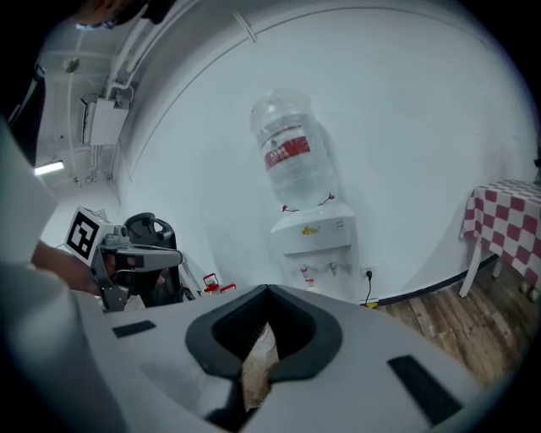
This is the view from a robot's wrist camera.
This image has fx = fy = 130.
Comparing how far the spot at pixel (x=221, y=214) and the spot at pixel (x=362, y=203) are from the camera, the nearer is the spot at pixel (x=362, y=203).
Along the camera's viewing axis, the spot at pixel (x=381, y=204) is 509 millimeters out.
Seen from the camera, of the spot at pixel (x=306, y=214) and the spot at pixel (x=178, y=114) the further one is the spot at pixel (x=178, y=114).
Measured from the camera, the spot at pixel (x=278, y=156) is 405 millimeters away.
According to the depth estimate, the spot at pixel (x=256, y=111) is 390 millimeters from the camera.
